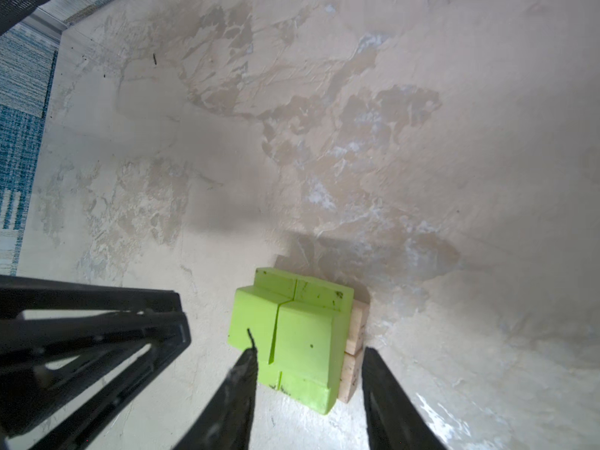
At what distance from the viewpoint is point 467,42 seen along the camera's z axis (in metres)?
0.138

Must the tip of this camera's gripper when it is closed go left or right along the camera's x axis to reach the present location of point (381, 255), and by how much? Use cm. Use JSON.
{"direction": "right", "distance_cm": 4.6}

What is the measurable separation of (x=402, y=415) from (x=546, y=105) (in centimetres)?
14.7

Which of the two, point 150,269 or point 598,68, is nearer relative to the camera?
point 598,68

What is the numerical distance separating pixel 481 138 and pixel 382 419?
0.436 feet

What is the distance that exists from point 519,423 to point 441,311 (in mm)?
53

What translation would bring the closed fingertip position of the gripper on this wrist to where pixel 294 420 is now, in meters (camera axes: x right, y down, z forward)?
(-0.006, 0.072, 0.076)

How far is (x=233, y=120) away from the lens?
8.86 inches

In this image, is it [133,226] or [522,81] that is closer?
[522,81]

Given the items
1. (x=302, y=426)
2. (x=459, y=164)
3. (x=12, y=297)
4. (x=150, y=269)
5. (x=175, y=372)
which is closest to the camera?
(x=12, y=297)

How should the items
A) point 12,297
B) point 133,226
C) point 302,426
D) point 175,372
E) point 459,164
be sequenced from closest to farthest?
point 12,297 < point 459,164 < point 302,426 < point 175,372 < point 133,226

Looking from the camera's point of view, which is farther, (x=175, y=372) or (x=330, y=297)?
(x=175, y=372)

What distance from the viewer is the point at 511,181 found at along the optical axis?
122 mm

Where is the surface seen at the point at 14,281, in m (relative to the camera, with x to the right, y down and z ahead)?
(-0.118, 0.022, 0.110)

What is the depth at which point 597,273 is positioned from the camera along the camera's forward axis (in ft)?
0.343

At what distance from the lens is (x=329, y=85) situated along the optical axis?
17.9 cm

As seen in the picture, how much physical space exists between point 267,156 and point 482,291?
0.532ft

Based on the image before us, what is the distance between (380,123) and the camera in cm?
15.8

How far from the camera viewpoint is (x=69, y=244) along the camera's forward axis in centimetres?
36.6

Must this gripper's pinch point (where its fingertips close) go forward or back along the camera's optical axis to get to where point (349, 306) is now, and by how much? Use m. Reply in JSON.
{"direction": "forward", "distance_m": 0.042}

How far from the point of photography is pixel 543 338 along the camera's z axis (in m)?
0.111

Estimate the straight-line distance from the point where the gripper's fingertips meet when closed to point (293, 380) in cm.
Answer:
5.5

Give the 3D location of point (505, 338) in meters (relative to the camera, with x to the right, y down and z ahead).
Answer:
(0.099, 0.051, 0.118)

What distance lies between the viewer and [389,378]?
7.6 centimetres

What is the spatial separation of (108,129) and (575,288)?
0.463 metres

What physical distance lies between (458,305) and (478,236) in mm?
35

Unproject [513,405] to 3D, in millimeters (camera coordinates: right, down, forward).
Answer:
(99, 78, 115)
